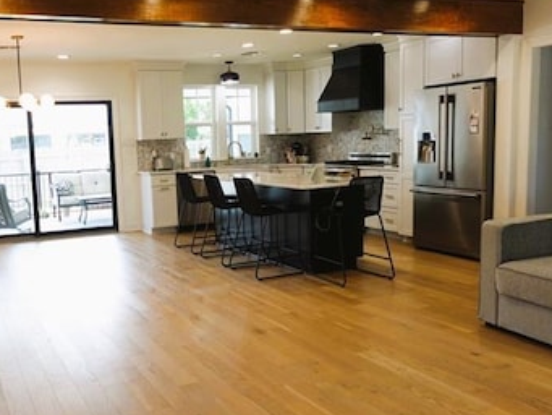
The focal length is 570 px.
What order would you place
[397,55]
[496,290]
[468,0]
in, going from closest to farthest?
[496,290], [468,0], [397,55]

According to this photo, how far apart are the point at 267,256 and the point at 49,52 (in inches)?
142

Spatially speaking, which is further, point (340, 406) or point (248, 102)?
point (248, 102)

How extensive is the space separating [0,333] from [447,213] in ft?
14.3

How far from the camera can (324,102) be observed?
7879mm

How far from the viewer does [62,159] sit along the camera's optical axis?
7759 mm

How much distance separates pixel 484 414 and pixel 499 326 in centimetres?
121

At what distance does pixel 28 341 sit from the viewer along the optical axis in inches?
141

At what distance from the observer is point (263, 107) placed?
8.97 m

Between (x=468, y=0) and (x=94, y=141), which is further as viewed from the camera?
(x=94, y=141)

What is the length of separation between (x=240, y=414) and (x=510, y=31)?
13.8 feet

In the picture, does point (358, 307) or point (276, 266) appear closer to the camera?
point (358, 307)

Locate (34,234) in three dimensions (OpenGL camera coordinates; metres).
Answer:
(-3.38, -0.38, -7.63)

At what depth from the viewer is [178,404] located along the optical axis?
2.76 metres

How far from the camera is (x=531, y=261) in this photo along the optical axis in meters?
3.76

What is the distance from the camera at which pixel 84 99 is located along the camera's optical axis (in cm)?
771

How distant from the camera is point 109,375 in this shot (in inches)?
121

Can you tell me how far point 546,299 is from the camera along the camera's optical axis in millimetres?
3512

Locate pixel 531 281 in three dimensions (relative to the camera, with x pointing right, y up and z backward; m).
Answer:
(1.46, -0.43, -3.58)

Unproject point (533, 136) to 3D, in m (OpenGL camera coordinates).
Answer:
(2.24, 0.62, -5.47)

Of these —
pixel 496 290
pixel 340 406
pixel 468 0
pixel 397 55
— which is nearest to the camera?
pixel 340 406

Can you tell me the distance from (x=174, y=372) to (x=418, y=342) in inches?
60.0

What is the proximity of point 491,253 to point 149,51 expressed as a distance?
4.82m
